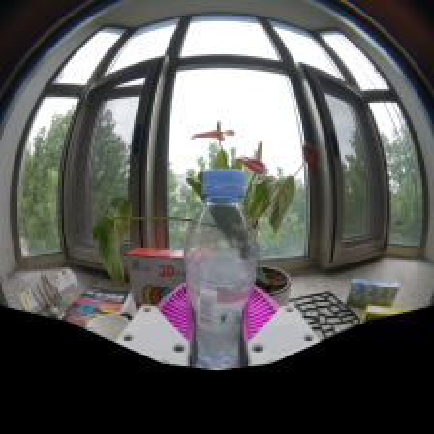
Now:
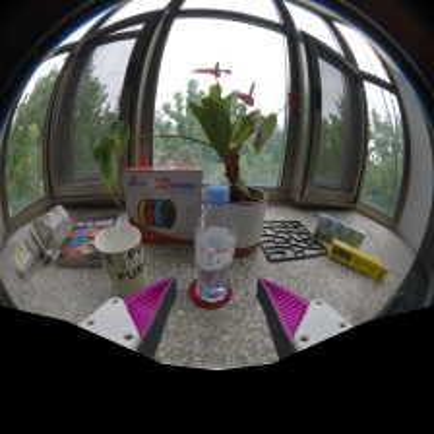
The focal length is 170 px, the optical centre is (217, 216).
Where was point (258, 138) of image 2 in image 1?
[275, 212]
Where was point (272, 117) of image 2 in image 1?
[289, 181]
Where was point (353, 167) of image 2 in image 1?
[379, 210]
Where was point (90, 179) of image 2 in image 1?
hidden
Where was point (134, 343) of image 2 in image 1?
on the gripper
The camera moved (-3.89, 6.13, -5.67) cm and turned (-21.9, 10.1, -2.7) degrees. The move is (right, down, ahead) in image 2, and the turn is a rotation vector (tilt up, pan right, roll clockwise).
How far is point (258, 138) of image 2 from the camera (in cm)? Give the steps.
Match in image 1: (275, 212)
Lens distortion: too large to triangulate
Depth ≈ 39.9 cm
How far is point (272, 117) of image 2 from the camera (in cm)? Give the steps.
Match in image 1: (289, 181)
Lens distortion: too large to triangulate
Depth ≈ 39.7 cm
